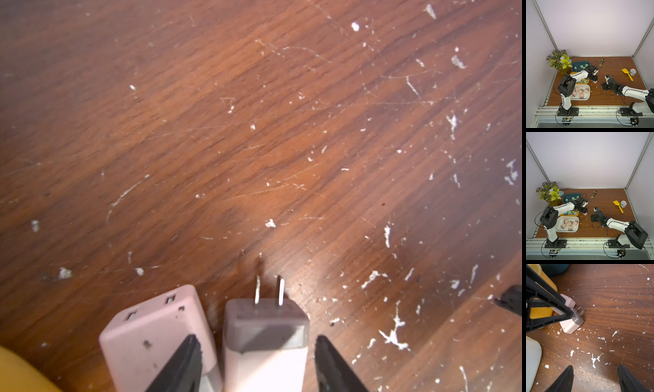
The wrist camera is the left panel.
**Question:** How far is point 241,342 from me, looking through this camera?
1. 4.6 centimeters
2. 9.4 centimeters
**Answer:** 2.

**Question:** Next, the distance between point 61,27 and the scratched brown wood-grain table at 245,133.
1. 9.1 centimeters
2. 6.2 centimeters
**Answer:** 1.

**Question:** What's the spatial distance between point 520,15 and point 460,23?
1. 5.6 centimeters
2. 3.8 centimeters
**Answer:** 1.

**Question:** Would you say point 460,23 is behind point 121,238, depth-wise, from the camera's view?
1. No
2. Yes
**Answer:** 2.

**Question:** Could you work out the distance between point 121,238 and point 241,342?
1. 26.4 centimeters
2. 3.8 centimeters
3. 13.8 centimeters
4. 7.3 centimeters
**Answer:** 4.

